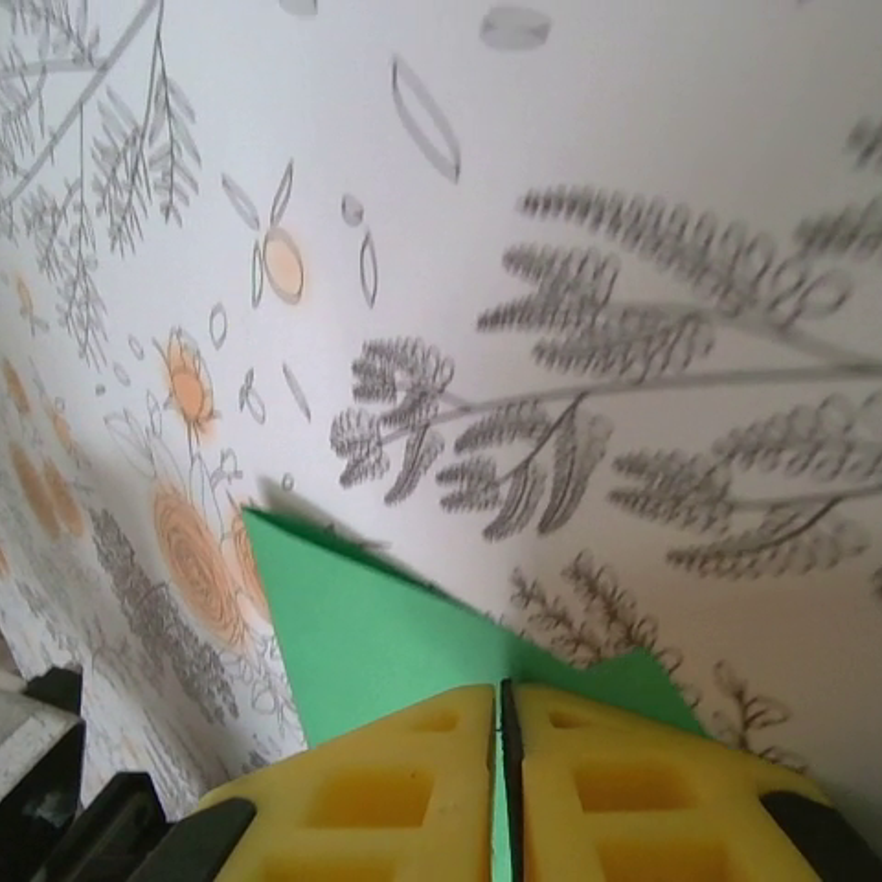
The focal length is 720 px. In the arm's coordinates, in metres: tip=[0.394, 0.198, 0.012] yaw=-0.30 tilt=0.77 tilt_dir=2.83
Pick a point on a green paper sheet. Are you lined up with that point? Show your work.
Green paper sheet: at (372, 642)
Spot straight below the gripper: (516, 706)
Error right in the picture ≈ -0.029 m
Error up in the picture ≈ -0.005 m (as if seen from straight overhead; perspective puts the point's pixel above the landing spot)
Picture right, in the arm's axes = (cos(yaw), sin(yaw)) = (cos(-0.30), sin(-0.30)) = (0.955, -0.296)
Picture up, in the arm's axes = (-sin(yaw), cos(yaw)) = (0.296, 0.955)
Move = error right × picture right + error up × picture up = -0.029 × (0.955, -0.296) + (-0.005) × (0.296, 0.955) = (-0.029, 0.004) m
Goal = tip + move = (0.394, 0.198) + (-0.029, 0.004) = (0.365, 0.202) m
Length of the move = √((-0.029)² + 0.004²) = 0.029 m
Lined up (within 0.02 m)? 0.029 ≥ 0.02, so no
